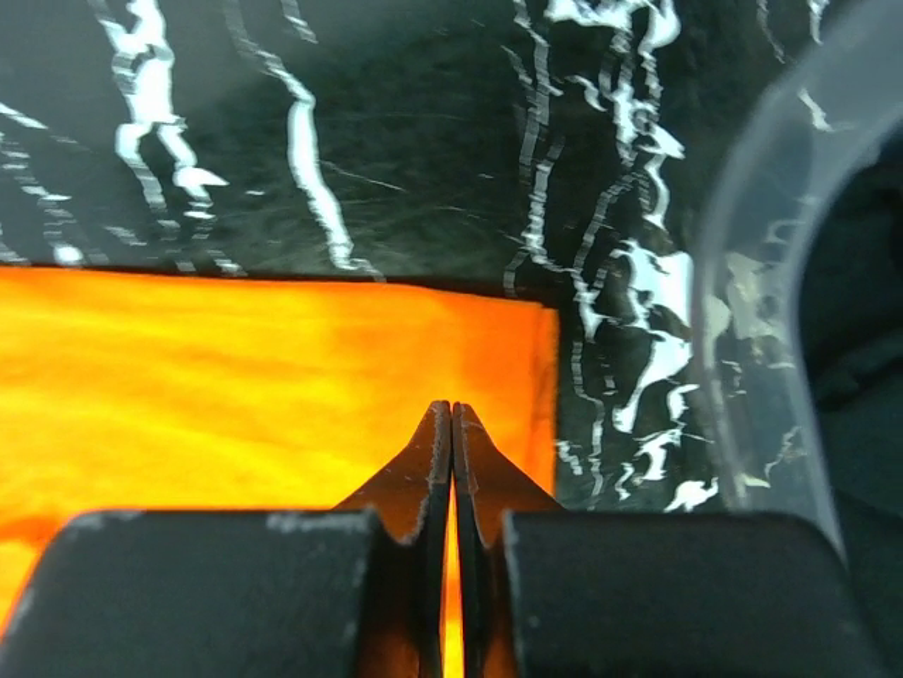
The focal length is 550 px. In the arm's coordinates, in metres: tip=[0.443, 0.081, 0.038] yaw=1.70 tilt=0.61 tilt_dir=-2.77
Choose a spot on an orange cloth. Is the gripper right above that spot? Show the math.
Orange cloth: at (155, 391)
Where the gripper would land: (464, 386)
Gap right in the image ≈ -0.109 m
Gap up in the image ≈ -0.007 m
Image right, in the arm's axes = (cos(yaw), sin(yaw)) = (cos(1.70), sin(1.70)) = (-0.129, 0.992)
Image up, in the arm's axes = (-sin(yaw), cos(yaw)) = (-0.992, -0.129)
Move = gap right × image right + gap up × image up = -0.109 × (-0.129, 0.992) + (-0.007) × (-0.992, -0.129) = (0.021, -0.107) m
New position = tip + move = (0.443, 0.081) + (0.021, -0.107) = (0.464, -0.026) m
Distance to move = √(0.021² + (-0.107)²) = 0.109 m
Lined up (within 0.02 m)? 0.109 ≥ 0.02, so no
